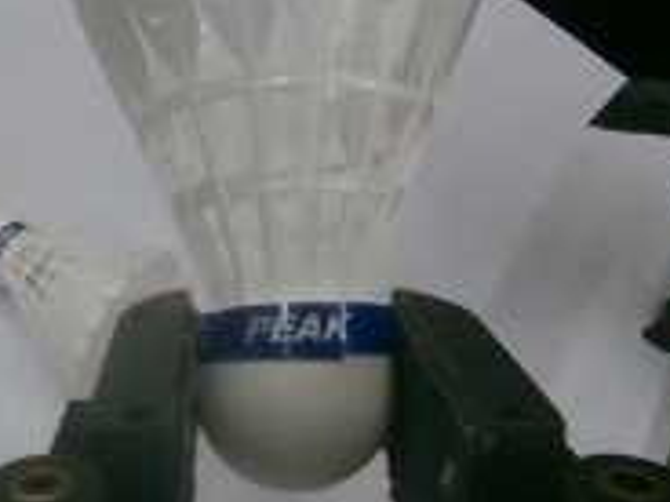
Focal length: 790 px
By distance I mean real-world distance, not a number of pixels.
The distance from the point at (569,205) to the point at (213,332) is 37.8 cm.
Of the point at (30,289) and the point at (598,165), the one with the larger depth is the point at (598,165).
Going straight from the point at (435,311) to the point at (606,485) covers 3.3 cm.
The point at (213,332) lies at roughly 9.5 cm from the camera.
Of the pair the point at (435,311) and the point at (606,485), the one farther out is the point at (435,311).
Measured from the camera, the farther of the point at (569,205) and the point at (231,41) is the point at (569,205).
The distance separating the point at (231,41) and the point at (30,289) is roughly 20.9 cm.
